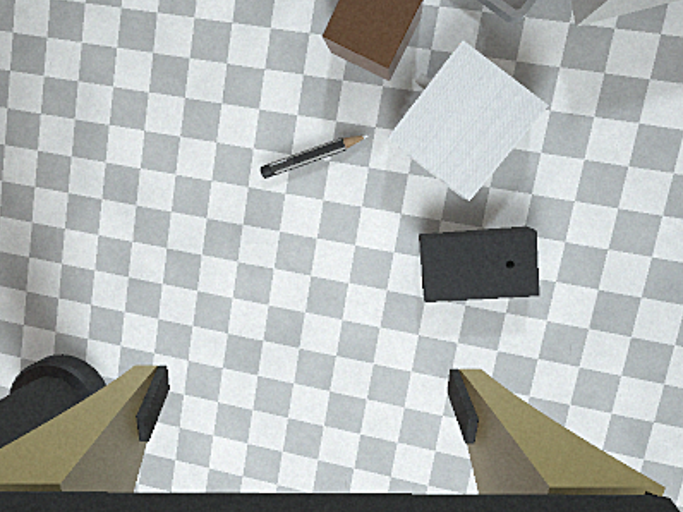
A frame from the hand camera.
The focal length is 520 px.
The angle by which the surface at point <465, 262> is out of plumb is 90 degrees.
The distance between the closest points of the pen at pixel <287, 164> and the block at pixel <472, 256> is 3.4 inches.
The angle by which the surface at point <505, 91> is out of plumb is 90 degrees.
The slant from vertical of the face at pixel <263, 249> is 90 degrees.
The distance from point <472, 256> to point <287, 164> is 6.3 inches.
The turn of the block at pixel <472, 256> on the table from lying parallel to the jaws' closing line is 6 degrees.
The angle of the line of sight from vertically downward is 11 degrees.
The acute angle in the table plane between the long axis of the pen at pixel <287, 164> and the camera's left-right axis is 19 degrees.
